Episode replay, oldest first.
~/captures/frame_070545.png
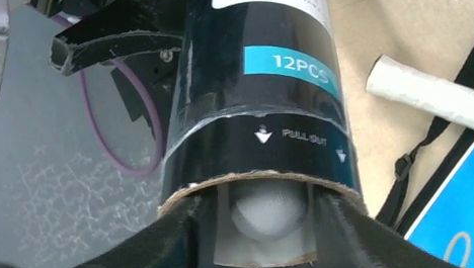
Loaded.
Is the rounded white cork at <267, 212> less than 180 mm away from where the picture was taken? yes
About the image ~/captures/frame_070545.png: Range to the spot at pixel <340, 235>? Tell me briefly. Looks like 93 mm.
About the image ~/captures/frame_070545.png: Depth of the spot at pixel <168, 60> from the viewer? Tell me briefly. Around 456 mm.
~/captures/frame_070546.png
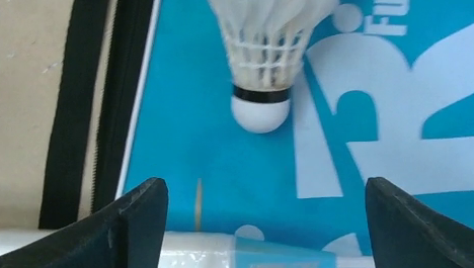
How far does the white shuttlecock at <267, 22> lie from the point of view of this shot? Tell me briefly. Maybe 171 mm.
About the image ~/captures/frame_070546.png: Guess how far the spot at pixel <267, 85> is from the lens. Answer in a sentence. It's roughly 189 mm from the lens.
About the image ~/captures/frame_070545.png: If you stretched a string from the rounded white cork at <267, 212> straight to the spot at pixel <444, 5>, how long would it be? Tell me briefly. Roughly 273 mm in a straight line.
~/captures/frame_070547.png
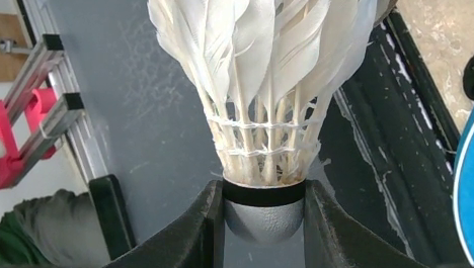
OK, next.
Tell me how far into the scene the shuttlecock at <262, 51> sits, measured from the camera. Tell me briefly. Looks like 107 mm.
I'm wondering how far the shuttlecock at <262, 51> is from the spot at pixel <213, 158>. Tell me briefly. ~418 mm
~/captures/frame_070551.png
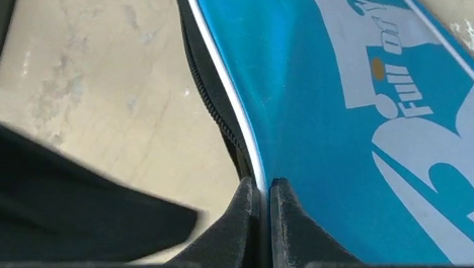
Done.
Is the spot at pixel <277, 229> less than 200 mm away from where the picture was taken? yes
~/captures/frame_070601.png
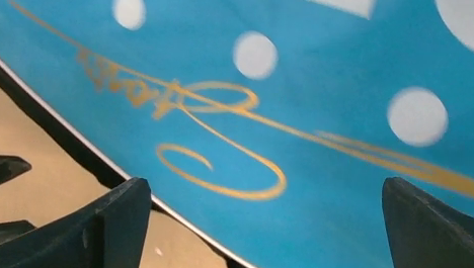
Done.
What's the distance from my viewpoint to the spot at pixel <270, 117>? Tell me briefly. Roughly 191 mm from the viewpoint.
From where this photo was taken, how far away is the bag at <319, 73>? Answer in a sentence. That's 176 mm.
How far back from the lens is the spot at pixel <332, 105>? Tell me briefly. About 176 mm.
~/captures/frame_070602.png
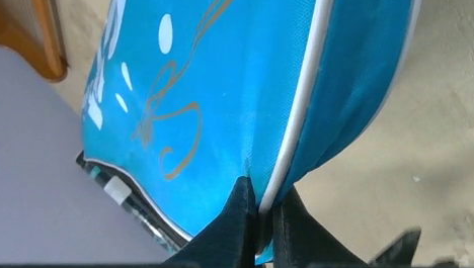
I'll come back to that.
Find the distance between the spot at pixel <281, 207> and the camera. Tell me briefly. Close to 110 mm.
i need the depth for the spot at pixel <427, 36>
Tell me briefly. Roughly 230 mm.
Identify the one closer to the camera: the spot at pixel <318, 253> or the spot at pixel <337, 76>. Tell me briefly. The spot at pixel <318, 253>.
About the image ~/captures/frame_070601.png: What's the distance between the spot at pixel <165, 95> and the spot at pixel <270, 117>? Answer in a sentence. I get 56 mm.
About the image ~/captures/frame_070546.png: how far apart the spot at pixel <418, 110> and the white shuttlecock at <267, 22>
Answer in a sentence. I get 87 mm.
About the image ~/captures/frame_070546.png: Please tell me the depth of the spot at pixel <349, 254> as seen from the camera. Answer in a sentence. It's roughly 214 mm from the lens.
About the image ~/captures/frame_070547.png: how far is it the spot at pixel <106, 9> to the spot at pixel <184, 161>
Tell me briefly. 253 mm
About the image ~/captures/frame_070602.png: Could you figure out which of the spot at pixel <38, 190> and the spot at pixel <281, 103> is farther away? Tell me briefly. the spot at pixel <38, 190>
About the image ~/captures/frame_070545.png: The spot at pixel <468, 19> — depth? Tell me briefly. About 318 mm from the camera.
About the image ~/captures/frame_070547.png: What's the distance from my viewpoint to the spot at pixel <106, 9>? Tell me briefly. Close to 639 mm.
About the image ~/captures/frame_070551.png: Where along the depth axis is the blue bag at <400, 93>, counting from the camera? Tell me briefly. Somewhere near 218 mm.
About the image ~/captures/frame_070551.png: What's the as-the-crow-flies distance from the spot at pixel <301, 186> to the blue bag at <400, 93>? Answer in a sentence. They're about 101 mm apart.
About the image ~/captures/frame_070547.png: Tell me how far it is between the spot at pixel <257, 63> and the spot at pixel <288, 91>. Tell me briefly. 11 mm or so.
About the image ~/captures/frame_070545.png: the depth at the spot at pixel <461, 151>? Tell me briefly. 310 mm or so.
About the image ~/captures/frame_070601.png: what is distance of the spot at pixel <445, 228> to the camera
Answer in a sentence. The spot at pixel <445, 228> sits about 94 mm away.
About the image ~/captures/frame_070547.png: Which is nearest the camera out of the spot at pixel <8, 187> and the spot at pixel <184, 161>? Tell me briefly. The spot at pixel <184, 161>.
